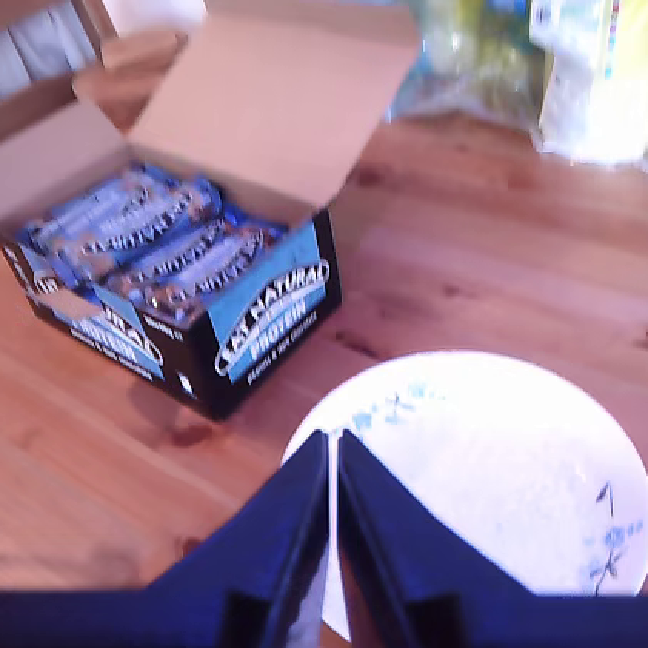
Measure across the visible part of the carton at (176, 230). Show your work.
Actual size ≈ 34.4 cm
Opposite edges: (49, 322), (413, 60)
Size in the image = √((413 − 49)² + (322 − 60)²) = 448 px
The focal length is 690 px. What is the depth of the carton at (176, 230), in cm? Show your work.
Depth = focal length × actual size ÷ size in the image = 690 × 34.4 ÷ 448 = 53.0 cm
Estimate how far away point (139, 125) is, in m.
0.607
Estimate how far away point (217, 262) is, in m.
0.509
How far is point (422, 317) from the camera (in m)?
0.520
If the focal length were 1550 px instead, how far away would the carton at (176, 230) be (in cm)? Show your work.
Depth = focal length × actual size ÷ size in the image = 1550 × 34.4 ÷ 448 = 119.0 cm
